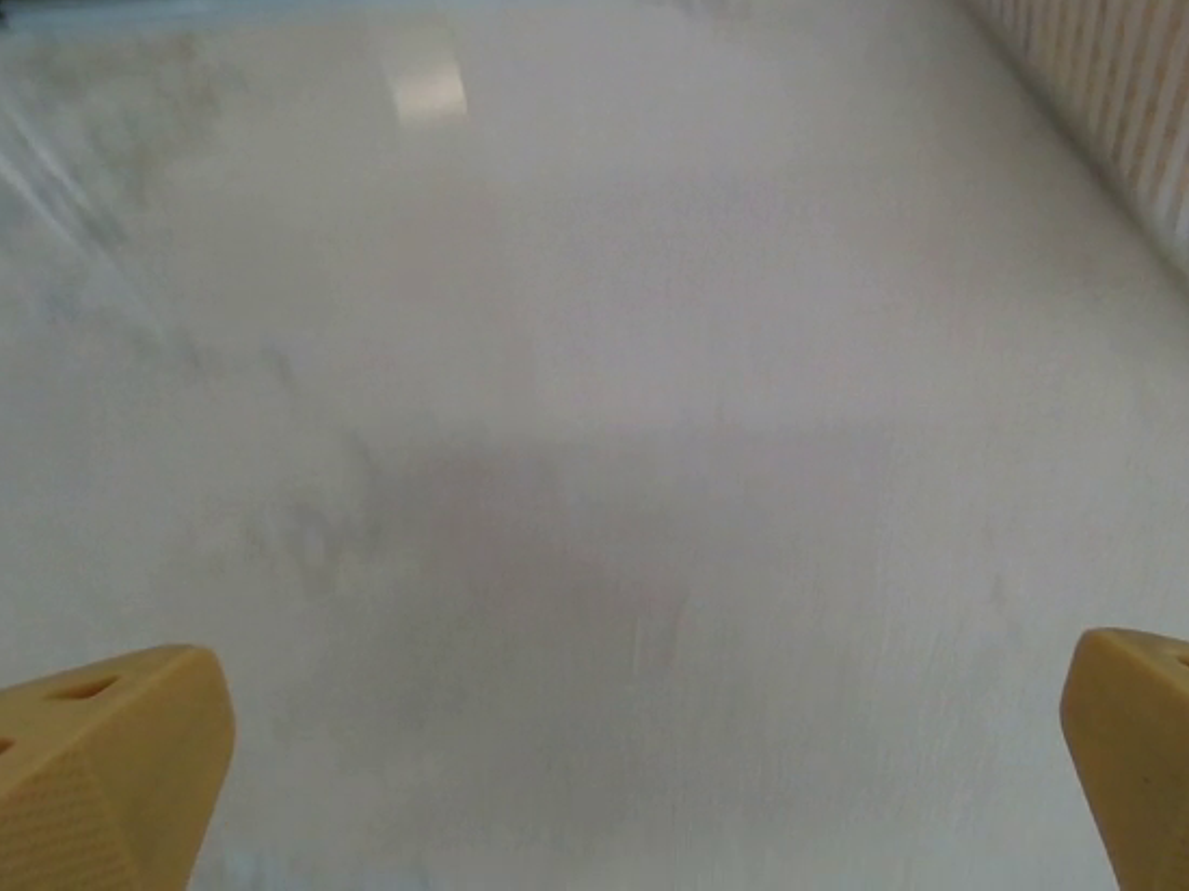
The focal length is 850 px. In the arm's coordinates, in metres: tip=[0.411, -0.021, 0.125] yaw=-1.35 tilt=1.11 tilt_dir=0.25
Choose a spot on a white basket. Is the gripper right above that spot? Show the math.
White basket: pixel (1170, 20)
Where the gripper would land: (659, 835)
Offset right in the picture ≈ 0.144 m
Offset up in the picture ≈ 0.187 m
Picture right, in the arm's axes = (cos(yaw), sin(yaw)) = (cos(-1.35), sin(-1.35)) = (0.219, -0.976)
Picture up, in the arm's axes = (-sin(yaw), cos(yaw)) = (0.976, 0.219)
Move = offset right · picture right + offset up · picture up = 0.144 · (0.219, -0.976) + 0.187 · (0.976, 0.219) = (0.214, -0.100) m
Target = tip + move = (0.411, -0.021) + (0.214, -0.100) = (0.625, -0.121) m
Distance to move = √(0.214² + (-0.100)²) = 0.236 m
Lined up (within 0.02 m)? 0.236 ≥ 0.02, so no
